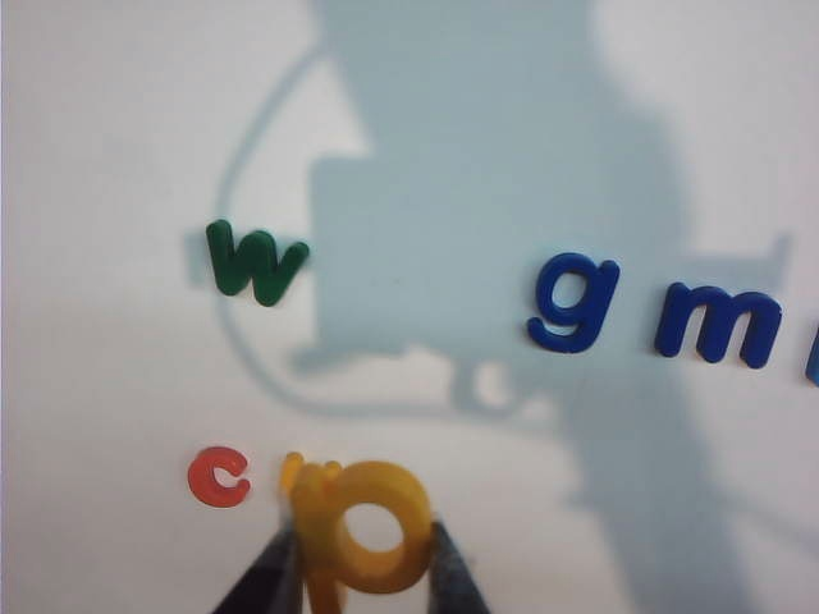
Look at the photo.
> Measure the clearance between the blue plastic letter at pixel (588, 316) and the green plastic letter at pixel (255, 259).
0.073 m.
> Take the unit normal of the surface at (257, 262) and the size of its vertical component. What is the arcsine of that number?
87 degrees.
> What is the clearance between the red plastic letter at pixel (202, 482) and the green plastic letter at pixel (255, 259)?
0.063 m.
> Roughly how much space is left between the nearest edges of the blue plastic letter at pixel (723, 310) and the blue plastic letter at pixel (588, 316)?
0.016 m.
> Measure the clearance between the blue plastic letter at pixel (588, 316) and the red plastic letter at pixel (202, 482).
0.115 m.
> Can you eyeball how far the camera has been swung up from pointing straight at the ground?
21 degrees.
